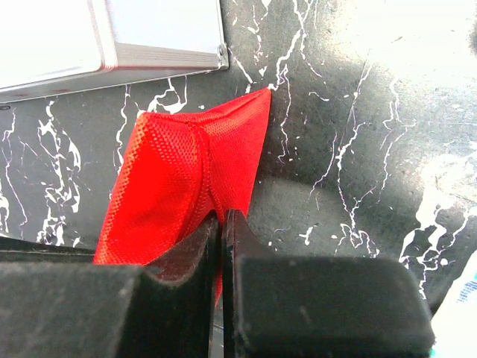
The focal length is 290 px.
Q: how far are the fingertips from the red fabric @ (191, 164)? Round it. Tell me briefly.
Looks like 6 centimeters.
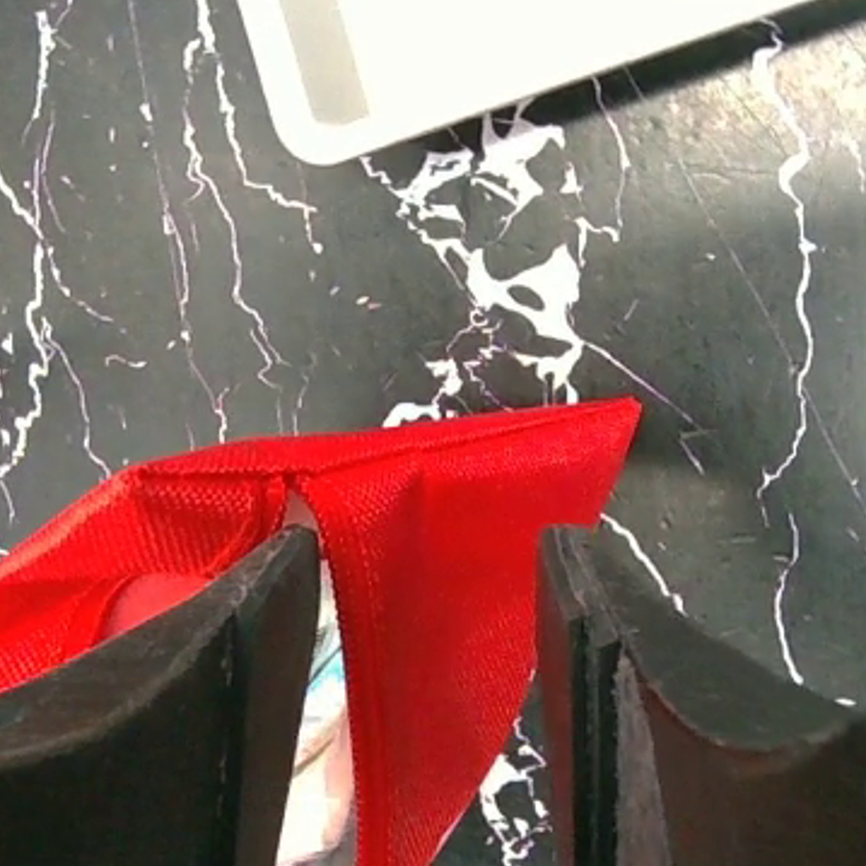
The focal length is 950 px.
Q: how far are the fingertips from the red fabric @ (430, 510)? Round it. Tell me briefly.
Looks like 2 centimeters.
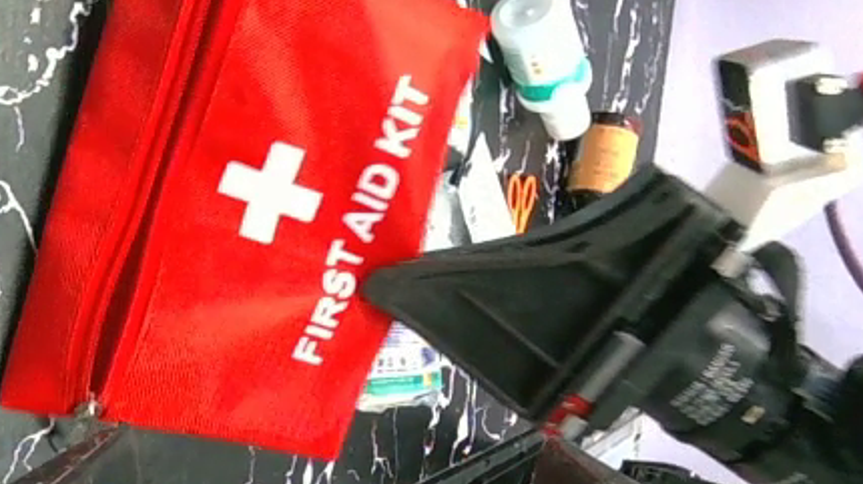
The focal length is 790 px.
Q: how far are the fingertips from the white bottle? Round it. Tell me briefly.
Looks like 37 centimeters.
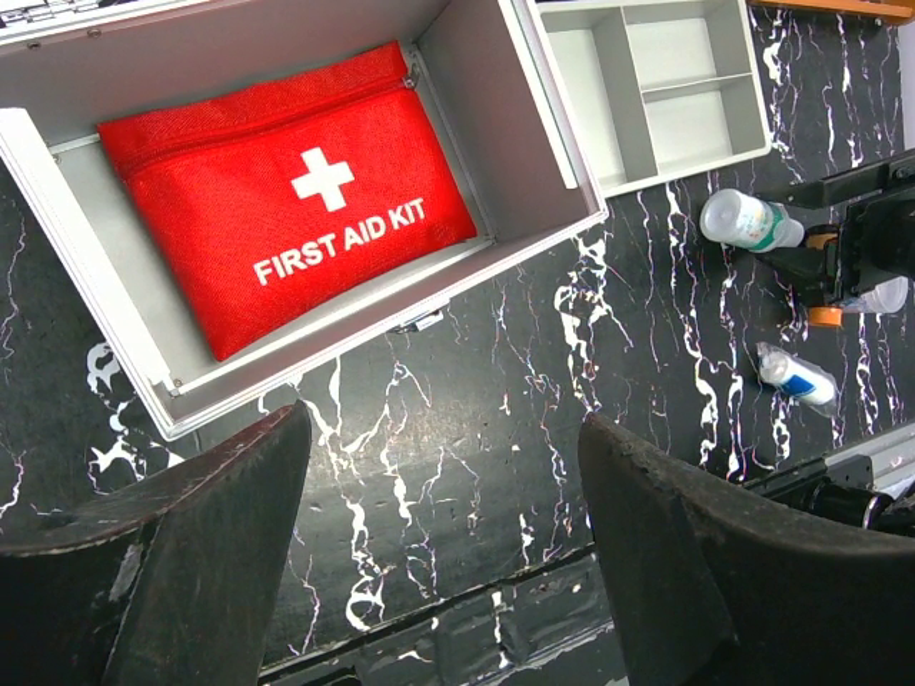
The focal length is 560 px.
Q: how far are the fingertips from the white cross? Round it. Tell me briefly.
Looks like 22 centimeters.
